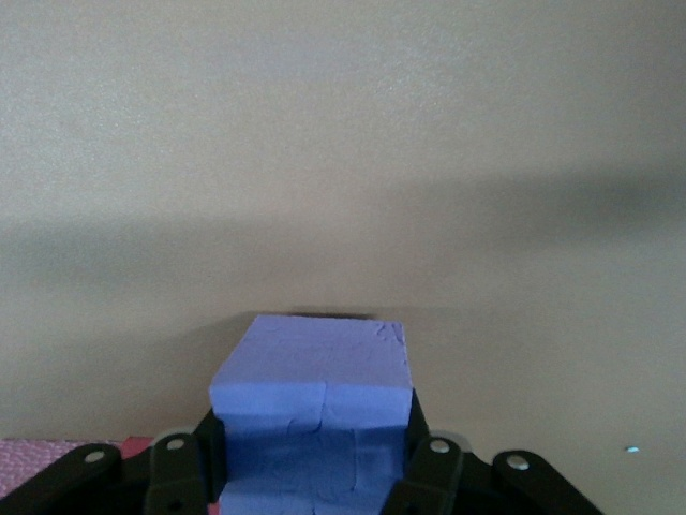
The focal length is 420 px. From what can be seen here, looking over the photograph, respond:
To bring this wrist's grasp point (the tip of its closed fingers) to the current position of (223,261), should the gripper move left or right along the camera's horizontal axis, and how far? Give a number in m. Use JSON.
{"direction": "left", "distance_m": 0.046}

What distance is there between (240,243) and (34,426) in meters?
0.139

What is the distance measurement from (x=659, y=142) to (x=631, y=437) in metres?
0.156

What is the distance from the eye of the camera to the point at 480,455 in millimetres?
222

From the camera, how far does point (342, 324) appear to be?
0.174 m

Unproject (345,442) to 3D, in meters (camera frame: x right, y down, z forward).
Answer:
(0.000, 0.057, 0.130)

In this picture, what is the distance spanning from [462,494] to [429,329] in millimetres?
103

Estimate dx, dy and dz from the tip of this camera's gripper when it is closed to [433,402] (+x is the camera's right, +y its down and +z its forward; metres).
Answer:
(0.055, 0.010, 0.048)

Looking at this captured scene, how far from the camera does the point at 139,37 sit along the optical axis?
165 millimetres

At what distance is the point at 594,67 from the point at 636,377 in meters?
0.157

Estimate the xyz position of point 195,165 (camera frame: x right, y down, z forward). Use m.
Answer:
(-0.065, -0.041, 0.178)

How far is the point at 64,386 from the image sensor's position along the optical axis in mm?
198

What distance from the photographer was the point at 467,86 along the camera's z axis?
177 millimetres

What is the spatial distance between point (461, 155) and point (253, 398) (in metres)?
0.132

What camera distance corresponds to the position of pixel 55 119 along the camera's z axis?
17.1 centimetres

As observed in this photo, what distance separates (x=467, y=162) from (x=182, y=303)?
0.145m

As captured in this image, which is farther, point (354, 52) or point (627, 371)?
point (627, 371)

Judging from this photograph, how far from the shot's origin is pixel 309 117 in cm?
17.6

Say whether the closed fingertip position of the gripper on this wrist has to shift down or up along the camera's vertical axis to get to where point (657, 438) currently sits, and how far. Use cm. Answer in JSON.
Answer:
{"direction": "down", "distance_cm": 3.5}

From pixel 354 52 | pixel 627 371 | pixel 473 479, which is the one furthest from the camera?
pixel 627 371

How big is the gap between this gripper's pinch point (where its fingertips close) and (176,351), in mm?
81

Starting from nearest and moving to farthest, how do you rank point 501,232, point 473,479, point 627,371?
1. point 473,479
2. point 501,232
3. point 627,371

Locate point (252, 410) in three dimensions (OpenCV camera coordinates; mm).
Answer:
(-29, 46, 128)

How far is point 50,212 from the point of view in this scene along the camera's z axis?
0.179m

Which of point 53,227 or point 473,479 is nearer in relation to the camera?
point 473,479

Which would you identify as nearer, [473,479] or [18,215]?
[473,479]

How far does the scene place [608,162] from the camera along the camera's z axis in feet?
0.619
